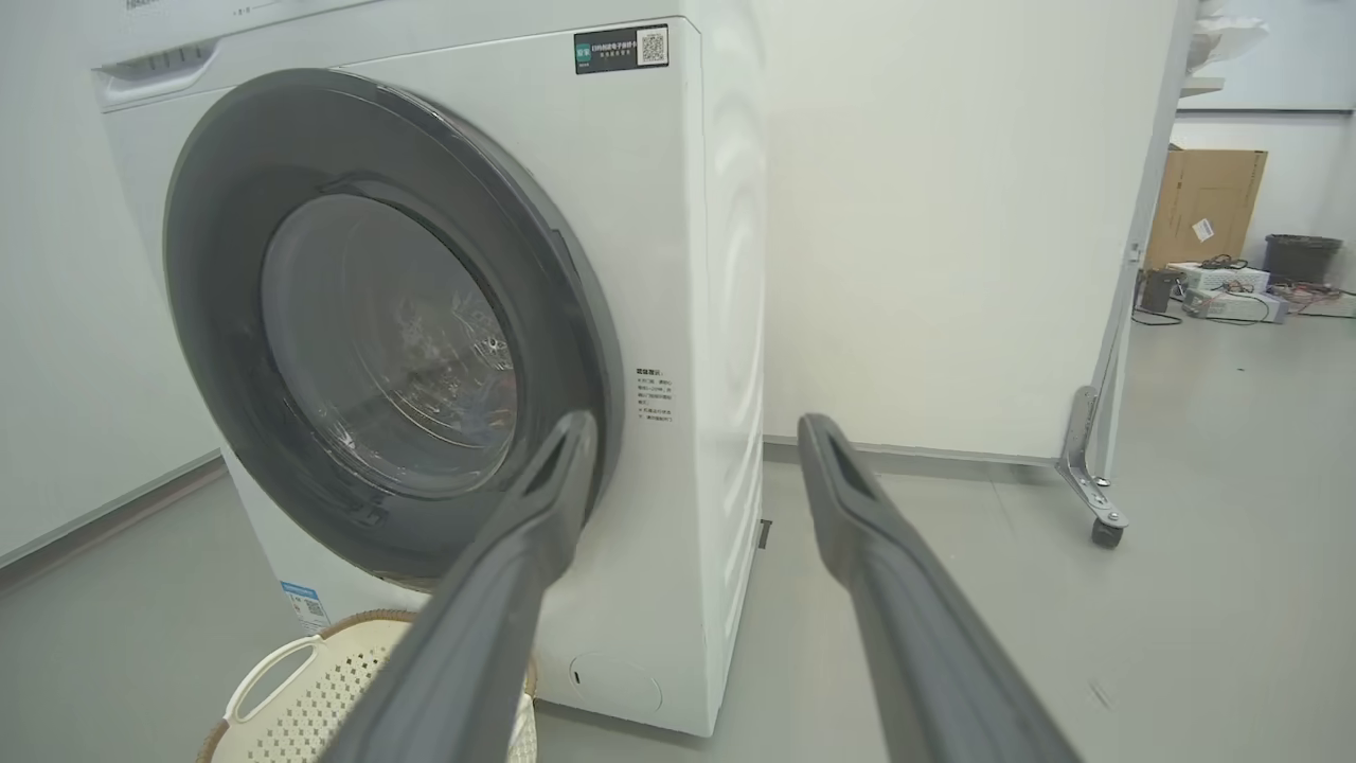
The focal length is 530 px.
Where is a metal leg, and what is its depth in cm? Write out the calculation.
Position in the image: (1108, 526)
Edges: (1072, 411), (1104, 546)
Size in the image = sqrt((1104 - 1072)**2 + (546 - 411)**2) = 139 px
Real size ~ 22.8 cm
Distance from the camera = focal length * real size / size in the image = 530 * 22.8 / 139 = 86.9 cm
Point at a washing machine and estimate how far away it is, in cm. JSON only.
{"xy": [445, 181], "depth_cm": 34.6}
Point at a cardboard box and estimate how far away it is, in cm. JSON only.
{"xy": [1212, 178], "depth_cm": 211.9}
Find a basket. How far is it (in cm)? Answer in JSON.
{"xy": [284, 729], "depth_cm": 50.9}
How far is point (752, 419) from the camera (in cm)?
65.8
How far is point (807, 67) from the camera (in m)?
0.79
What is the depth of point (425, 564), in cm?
48.9
